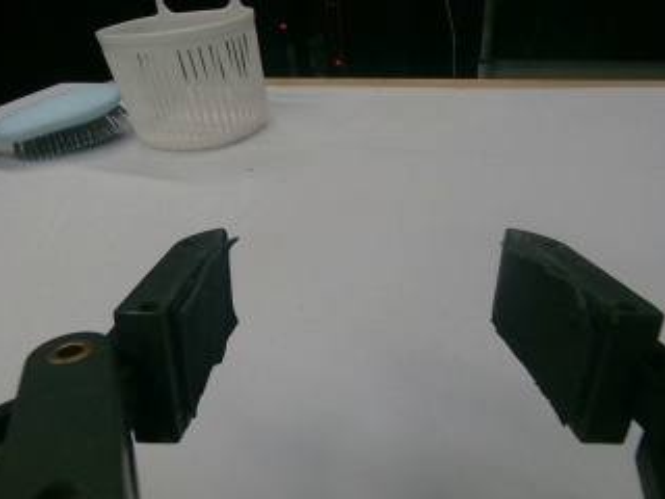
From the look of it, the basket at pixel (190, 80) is 343 mm from the camera.
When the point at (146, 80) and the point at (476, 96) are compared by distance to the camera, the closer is the point at (146, 80).
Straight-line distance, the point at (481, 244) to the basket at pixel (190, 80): 250 mm.
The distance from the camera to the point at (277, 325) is 200 mm.
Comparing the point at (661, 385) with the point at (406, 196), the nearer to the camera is the point at (661, 385).
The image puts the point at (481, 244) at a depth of 232 mm.
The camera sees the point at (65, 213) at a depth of 313 mm.
